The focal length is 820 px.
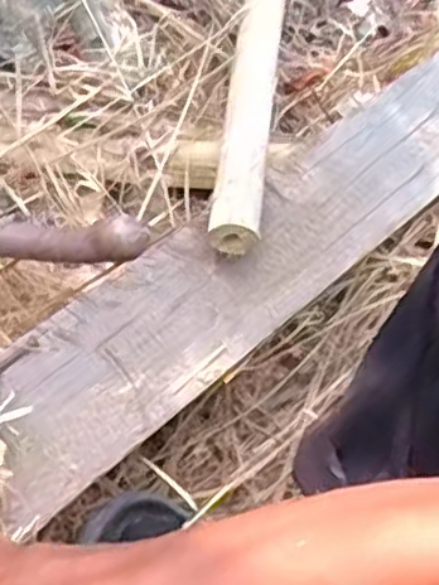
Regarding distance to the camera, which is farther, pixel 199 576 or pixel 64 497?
pixel 64 497

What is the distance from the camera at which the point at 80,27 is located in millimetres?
803

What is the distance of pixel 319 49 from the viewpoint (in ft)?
2.88

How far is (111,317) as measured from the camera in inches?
22.71

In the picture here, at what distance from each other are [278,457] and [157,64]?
1.320 feet

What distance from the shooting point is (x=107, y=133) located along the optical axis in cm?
76.5

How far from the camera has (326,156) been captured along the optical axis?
2.242 ft

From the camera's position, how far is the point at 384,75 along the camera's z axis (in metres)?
0.86

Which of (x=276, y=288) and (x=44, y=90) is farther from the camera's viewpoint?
(x=44, y=90)

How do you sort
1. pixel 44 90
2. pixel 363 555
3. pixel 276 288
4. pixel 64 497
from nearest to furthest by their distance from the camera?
pixel 363 555 → pixel 64 497 → pixel 276 288 → pixel 44 90

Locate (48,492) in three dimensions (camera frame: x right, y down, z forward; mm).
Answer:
(-111, 129, 530)

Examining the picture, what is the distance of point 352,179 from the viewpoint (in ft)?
2.25

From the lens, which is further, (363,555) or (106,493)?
(106,493)

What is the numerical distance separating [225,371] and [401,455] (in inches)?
5.33

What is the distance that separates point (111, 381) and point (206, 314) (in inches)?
3.39

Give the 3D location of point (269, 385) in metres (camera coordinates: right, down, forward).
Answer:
(0.039, 0.076, 0.702)

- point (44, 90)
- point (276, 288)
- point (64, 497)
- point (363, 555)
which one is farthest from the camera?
point (44, 90)

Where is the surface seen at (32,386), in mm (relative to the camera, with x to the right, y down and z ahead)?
(-126, 63, 545)

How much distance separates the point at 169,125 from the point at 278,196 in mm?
162

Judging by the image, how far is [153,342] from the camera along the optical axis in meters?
0.58

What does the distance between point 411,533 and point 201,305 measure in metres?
0.29

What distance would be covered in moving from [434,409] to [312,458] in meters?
0.14

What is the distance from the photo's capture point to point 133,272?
0.59m
